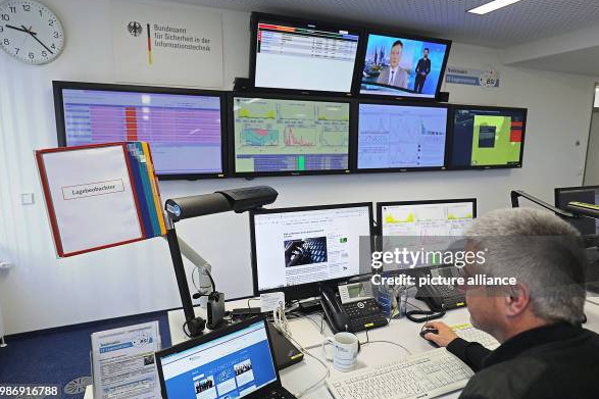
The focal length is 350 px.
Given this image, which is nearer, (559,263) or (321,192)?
(559,263)

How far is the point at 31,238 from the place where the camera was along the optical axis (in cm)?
256

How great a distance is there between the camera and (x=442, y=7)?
2766 mm

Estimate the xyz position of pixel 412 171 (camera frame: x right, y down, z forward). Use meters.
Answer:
(1.16, -0.28, 3.58)

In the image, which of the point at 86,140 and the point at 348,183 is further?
the point at 348,183

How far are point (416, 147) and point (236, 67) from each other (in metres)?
1.90

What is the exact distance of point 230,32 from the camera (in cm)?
286

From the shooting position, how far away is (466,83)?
12.4 ft

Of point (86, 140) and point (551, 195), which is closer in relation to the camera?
point (86, 140)

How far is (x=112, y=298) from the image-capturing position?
2795 millimetres

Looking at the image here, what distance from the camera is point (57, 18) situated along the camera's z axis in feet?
7.90

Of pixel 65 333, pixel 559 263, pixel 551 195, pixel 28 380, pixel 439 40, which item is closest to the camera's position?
pixel 559 263

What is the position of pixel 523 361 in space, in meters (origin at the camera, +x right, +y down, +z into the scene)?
(0.48, 0.34, 0.74)

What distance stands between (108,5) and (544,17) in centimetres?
350

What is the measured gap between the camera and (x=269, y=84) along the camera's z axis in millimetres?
2873

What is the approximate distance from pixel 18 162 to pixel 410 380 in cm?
280

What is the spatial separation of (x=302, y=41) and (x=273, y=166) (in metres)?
1.05

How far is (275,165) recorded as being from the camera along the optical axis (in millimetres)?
3012

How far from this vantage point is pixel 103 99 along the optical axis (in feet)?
8.18

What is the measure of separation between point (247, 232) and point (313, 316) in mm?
1661

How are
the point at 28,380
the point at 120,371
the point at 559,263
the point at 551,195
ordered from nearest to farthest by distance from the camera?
the point at 559,263 < the point at 120,371 < the point at 28,380 < the point at 551,195

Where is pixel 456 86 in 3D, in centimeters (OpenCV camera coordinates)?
(169, -122, 374)

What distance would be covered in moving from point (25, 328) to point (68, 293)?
0.36m
